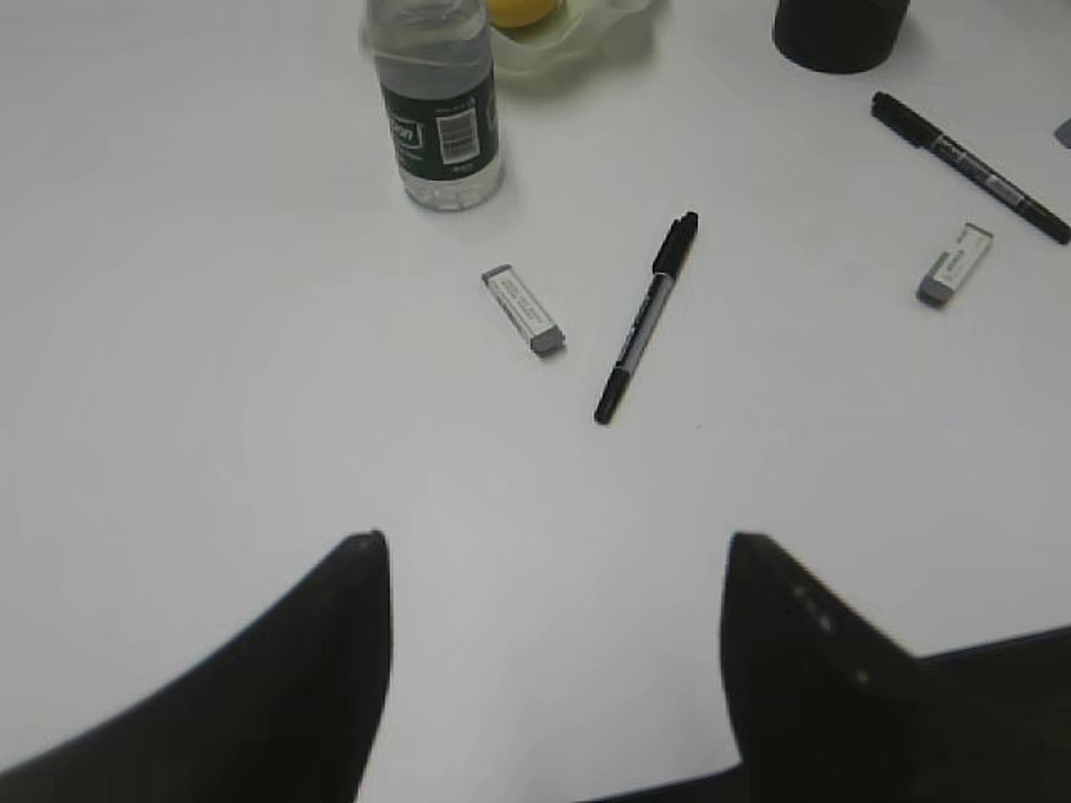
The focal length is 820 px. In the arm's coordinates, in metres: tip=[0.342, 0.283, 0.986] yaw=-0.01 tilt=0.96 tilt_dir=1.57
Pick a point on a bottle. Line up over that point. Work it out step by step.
Bottle: pixel (429, 42)
Going straight down, the gripper lands at: (544, 794)
Gap right in the image ≈ -0.056 m
Gap up in the image ≈ 0.299 m
Image right, in the arm's axes = (cos(yaw), sin(yaw)) = (cos(-0.01), sin(-0.01)) = (1.000, -0.010)
Image up, in the arm's axes = (-sin(yaw), cos(yaw)) = (0.010, 1.000)
Move = gap right * image right + gap up * image up = -0.056 * (1.000, -0.010) + 0.299 * (0.010, 1.000) = (-0.053, 0.300) m
Goal = tip + move = (0.342, 0.283) + (-0.053, 0.300) = (0.289, 0.583) m
Length of the move = sqrt((-0.053)^2 + 0.300^2) = 0.305 m
Lined up before the move (within 0.02 m)? 0.305 >= 0.02, so no
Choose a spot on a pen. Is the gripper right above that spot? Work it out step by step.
Pen: pixel (681, 233)
Going straight down, the gripper lands at: (544, 794)
Gap right in the image ≈ 0.071 m
Gap up in the image ≈ 0.269 m
Image right, in the arm's axes = (cos(yaw), sin(yaw)) = (cos(-0.01), sin(-0.01)) = (1.000, -0.010)
Image up, in the arm's axes = (-sin(yaw), cos(yaw)) = (0.010, 1.000)
Move = gap right * image right + gap up * image up = 0.071 * (1.000, -0.010) + 0.269 * (0.010, 1.000) = (0.074, 0.268) m
Goal = tip + move = (0.342, 0.283) + (0.074, 0.268) = (0.416, 0.551) m
Length of the move = sqrt(0.074^2 + 0.268^2) = 0.278 m
Lined up (within 0.02 m)? 0.278 >= 0.02, so no
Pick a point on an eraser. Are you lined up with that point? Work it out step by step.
Eraser: pixel (541, 333)
Going straight down, the gripper lands at: (544, 794)
Gap right in the image ≈ -0.003 m
Gap up in the image ≈ 0.200 m
Image right, in the arm's axes = (cos(yaw), sin(yaw)) = (cos(-0.01), sin(-0.01)) = (1.000, -0.010)
Image up, in the arm's axes = (-sin(yaw), cos(yaw)) = (0.010, 1.000)
Move = gap right * image right + gap up * image up = -0.003 * (1.000, -0.010) + 0.200 * (0.010, 1.000) = (-0.001, 0.200) m
Goal = tip + move = (0.342, 0.283) + (-0.001, 0.200) = (0.341, 0.483) m
Length of the move = sqrt((-0.001)^2 + 0.200^2) = 0.200 m
Lined up (within 0.02 m)? 0.200 >= 0.02, so no
